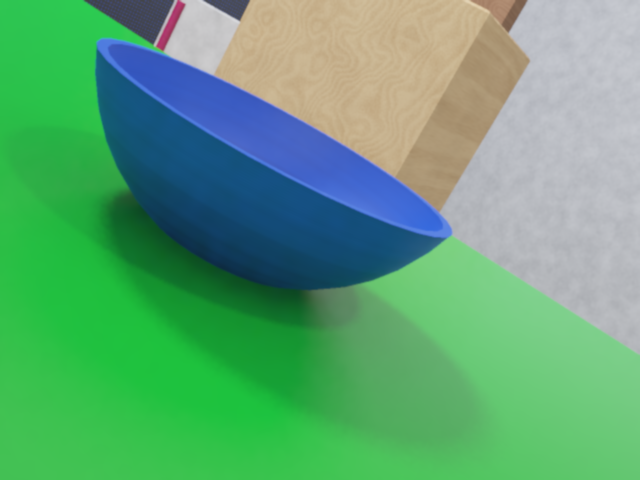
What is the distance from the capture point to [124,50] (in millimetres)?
221

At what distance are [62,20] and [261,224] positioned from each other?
325 mm

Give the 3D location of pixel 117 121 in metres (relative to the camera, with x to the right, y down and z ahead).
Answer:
(-0.049, -0.028, 0.184)

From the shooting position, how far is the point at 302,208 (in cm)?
17.1

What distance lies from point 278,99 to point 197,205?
4.038ft

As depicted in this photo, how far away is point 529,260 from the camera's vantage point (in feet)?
11.632

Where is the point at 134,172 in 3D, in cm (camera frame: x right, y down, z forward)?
(-4.5, -1.7, 18.8)

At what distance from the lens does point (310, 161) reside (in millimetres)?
268

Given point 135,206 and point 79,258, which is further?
point 135,206

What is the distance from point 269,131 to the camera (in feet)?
0.881

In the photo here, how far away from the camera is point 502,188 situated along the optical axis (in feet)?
12.163

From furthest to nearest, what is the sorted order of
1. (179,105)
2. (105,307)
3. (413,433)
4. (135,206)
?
1. (179,105)
2. (135,206)
3. (413,433)
4. (105,307)

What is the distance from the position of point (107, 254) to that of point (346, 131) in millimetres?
1173

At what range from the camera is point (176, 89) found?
0.816ft

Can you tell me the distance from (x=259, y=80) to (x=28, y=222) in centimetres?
126.5

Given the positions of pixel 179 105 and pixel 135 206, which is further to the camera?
pixel 179 105

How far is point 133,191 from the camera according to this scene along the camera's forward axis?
198 millimetres

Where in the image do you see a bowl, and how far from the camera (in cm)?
[245, 192], 17.0 cm
